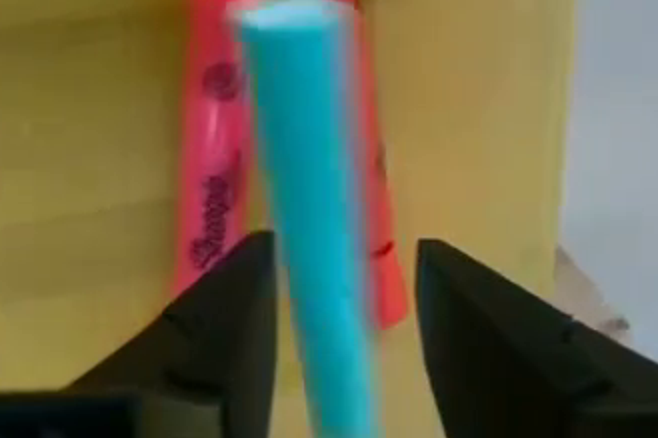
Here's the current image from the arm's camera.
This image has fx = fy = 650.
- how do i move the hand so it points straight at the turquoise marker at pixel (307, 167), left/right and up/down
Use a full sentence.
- The end effector points straight at the turquoise marker at pixel (307, 167) after shifting 0.8 centimeters left and 0.7 centimeters up.
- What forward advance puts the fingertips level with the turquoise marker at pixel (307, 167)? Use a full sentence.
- The approach-axis offset between the TCP and the turquoise marker at pixel (307, 167) is 2.7 centimeters.
